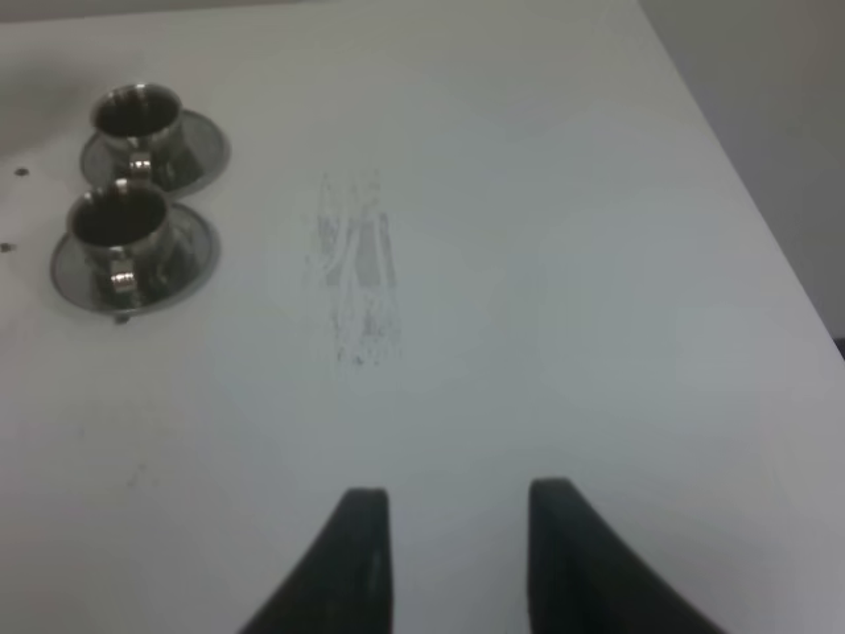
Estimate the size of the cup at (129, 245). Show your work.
Actual size ≈ 7.0 cm
Endpoints: (106, 187), (150, 298)
Size in pixels = √((150 - 106)² + (298 - 187)²) = 119 px
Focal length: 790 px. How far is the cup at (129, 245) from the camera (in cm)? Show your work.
Distance from the camera = focal length · actual size / size in pixels = 790 · 7.0 / 119 = 46.5 cm
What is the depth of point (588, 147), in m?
0.569
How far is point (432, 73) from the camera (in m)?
0.624
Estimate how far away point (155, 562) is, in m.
0.368
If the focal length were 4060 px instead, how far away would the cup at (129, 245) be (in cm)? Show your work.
Distance from the camera = focal length · actual size / size in pixels = 4060 · 7.0 / 119 = 238.8 cm
